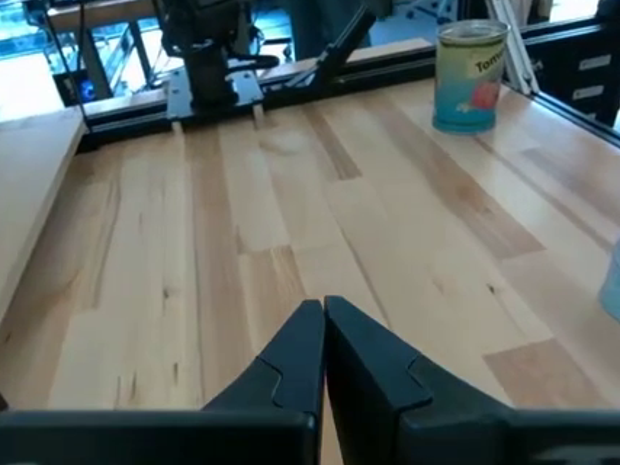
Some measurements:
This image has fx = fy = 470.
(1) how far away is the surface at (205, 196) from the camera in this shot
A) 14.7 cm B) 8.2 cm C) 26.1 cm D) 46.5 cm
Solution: D)
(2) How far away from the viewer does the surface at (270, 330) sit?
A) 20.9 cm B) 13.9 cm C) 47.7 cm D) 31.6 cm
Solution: D)
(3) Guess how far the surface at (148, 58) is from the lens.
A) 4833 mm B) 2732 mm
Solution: B)
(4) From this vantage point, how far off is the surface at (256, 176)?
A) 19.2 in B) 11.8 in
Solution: A)
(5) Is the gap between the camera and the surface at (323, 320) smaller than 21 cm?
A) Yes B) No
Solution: A)
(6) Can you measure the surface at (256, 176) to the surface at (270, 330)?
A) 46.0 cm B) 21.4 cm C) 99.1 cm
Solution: B)
